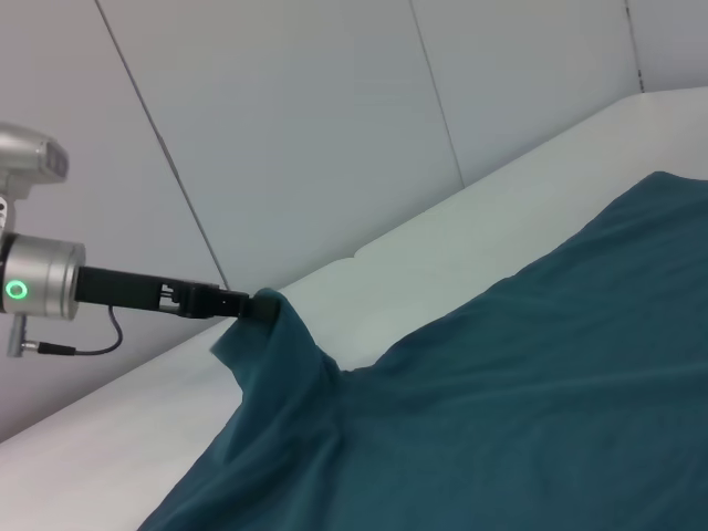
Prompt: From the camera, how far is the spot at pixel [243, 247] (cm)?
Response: about 82.9 cm

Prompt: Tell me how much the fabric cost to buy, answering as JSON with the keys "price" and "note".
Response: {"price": null, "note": "The price can't be told from the photo."}

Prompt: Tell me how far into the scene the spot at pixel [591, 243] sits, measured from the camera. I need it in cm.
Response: about 62.6 cm

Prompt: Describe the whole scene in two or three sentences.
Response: A silver robot arm with a black gripper reaches in from the left and pinches the edge of a dark teal piece of fabric, lifting it up. The rest of the fabric lies spread over a white surface. Behind it is a plain, pale wall divided into panels by thin seams, and the view is tilted.

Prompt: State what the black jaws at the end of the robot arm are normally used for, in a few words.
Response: Gripping and holding objects

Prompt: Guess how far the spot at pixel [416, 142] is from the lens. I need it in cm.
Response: about 92.5 cm

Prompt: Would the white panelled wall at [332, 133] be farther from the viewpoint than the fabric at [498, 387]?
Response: yes

